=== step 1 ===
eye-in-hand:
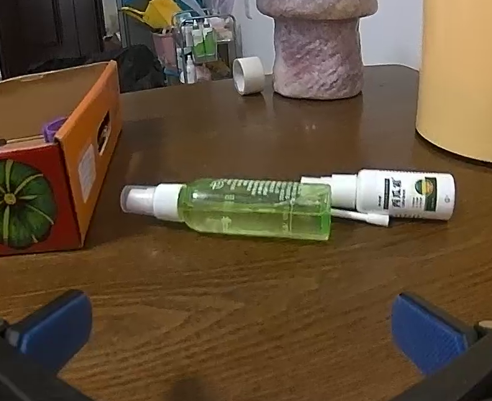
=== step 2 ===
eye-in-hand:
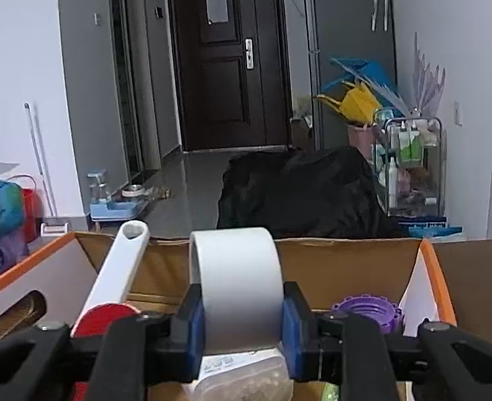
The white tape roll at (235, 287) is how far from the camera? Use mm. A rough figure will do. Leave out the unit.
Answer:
128
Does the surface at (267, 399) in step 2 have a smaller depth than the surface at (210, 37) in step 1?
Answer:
yep
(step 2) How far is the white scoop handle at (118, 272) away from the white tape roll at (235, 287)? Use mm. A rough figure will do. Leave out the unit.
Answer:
255
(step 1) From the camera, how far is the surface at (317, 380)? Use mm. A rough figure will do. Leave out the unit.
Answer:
182
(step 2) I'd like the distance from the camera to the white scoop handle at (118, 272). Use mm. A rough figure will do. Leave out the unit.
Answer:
360
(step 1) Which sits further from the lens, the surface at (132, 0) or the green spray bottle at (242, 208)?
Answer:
surface at (132, 0)
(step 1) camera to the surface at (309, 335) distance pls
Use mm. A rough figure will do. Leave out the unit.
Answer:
205
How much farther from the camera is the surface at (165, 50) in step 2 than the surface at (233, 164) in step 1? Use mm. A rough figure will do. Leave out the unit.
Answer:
4036
